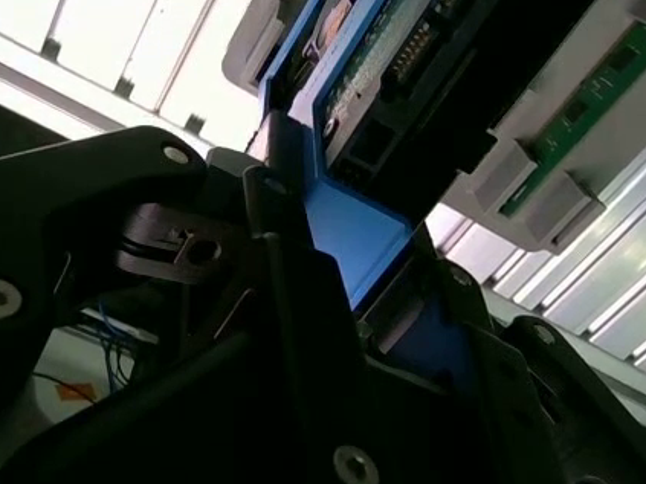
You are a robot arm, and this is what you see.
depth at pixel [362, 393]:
8 cm
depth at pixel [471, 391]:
9 cm
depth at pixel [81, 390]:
138 cm
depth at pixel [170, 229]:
10 cm
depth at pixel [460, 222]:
35 cm
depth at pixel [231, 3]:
28 cm
